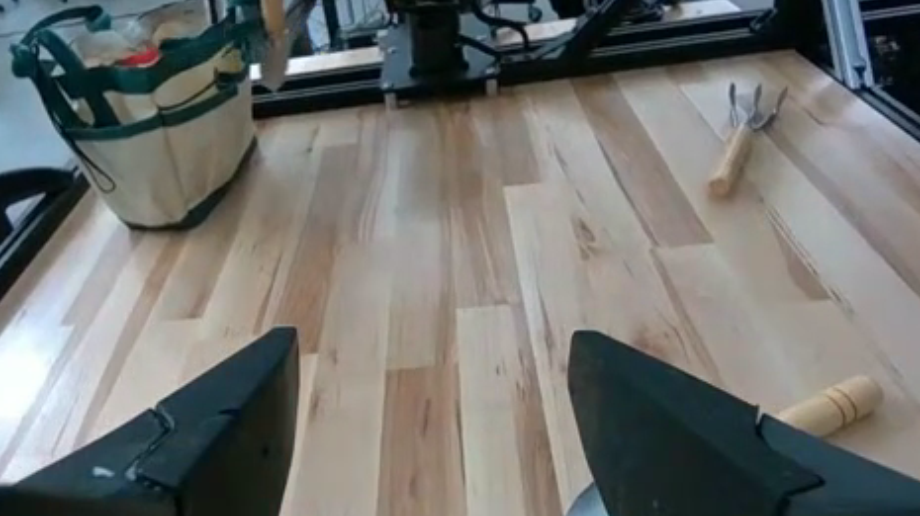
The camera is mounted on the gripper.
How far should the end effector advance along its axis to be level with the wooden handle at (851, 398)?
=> The fingertips would draw level with the wooden handle at (851, 398) after a forward move of 16.6 centimeters.
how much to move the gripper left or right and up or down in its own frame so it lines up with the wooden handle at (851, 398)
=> The alignment correction needed for the wooden handle at (851, 398) in the gripper's frame is 21.1 centimeters right and 11.1 centimeters down.
